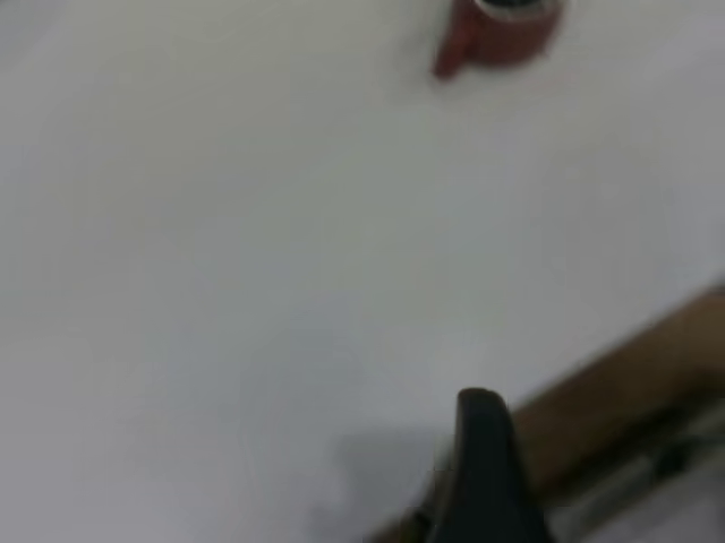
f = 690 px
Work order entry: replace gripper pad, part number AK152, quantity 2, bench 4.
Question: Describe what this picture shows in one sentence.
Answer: A blurry view of a mostly bare, pale surface with a small red object at the top, a brown edge at the lower right and a dark, rounded finger-like shape at the bottom.

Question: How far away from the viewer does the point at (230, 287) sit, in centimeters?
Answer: 58.9 cm

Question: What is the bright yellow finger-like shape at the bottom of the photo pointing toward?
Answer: The finger-like shape at the bottom is black, not bright yellow, and it points up toward the pale surface.

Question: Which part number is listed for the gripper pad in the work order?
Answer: Part number AK152

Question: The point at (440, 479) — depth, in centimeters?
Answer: 55.1 cm

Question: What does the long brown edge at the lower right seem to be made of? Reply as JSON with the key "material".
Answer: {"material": "wood"}

